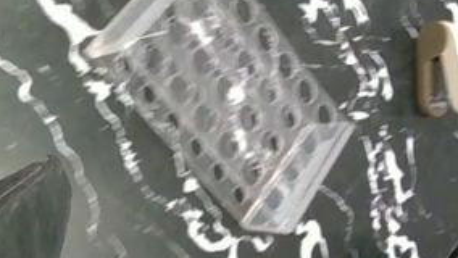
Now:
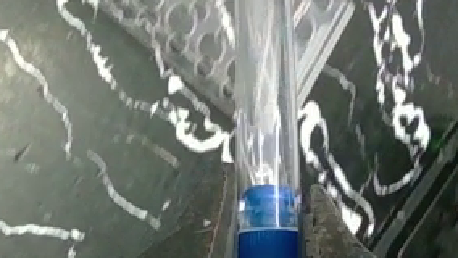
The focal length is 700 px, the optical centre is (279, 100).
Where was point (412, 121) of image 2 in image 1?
[405, 252]
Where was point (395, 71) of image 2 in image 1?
[389, 202]
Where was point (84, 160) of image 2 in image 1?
[105, 244]
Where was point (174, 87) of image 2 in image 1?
[190, 188]
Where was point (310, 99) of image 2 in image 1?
[310, 216]
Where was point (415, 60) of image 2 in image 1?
[407, 194]
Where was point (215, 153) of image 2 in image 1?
[222, 255]
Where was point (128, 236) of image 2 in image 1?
out of view
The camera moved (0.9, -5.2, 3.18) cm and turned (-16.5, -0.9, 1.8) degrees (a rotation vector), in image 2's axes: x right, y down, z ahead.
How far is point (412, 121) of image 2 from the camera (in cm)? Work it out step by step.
Match in image 1: (405, 252)
Lens distortion: small
With the camera's turn undone = (405, 252) rotated by (16.5, 0.9, -1.8) degrees = (415, 44)
Shift in y = 44 − 121 = -77 px
Pixels from centre = 44 − 100 = -56 px
Depth = (focal length × move down − pixels from centre × move ahead) / shift = (700 × (-5.2) − (-56) × 3.18) / (-77) = (-3640 − (-178.08)) / (-77) = -3461.92 / (-77) = 45.0 cm
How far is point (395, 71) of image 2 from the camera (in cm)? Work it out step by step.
Match in image 1: (389, 202)
Lens distortion: small
With the camera's turn undone = (389, 202) rotated by (16.5, 0.9, -1.8) degrees = (400, -5)
Shift in y = -5 − 71 = -76 px
Pixels from centre = -5 − 100 = -105 px
Depth = (focal length × move down − pixels from centre × move ahead) / shift = (700 × (-5.2) − (-105) × 3.18) / (-76) = (-3640 − (-333.9)) / (-76) = -3306.1 / (-76) = 43.5 cm
